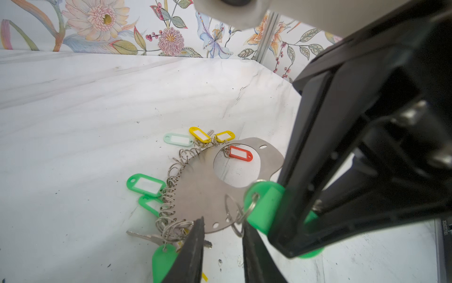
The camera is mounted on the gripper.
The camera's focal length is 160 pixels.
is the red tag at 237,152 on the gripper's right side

Yep

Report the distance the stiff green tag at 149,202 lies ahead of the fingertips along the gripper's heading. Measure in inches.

About 2.9 inches

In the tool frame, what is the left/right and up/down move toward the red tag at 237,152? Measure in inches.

Right: 1.1 inches; down: 2.4 inches

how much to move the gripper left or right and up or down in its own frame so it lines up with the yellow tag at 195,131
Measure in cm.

Left: 4.7 centimeters; down: 3.1 centimeters

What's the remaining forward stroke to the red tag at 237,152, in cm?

About 17.7 centimeters

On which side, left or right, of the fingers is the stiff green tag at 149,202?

Left

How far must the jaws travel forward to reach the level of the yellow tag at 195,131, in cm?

About 19.9 centimeters

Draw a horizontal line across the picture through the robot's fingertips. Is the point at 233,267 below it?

Yep

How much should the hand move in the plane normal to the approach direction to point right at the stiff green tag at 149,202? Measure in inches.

Left: 3.3 inches; down: 2.3 inches

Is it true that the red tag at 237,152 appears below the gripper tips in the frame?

Nope

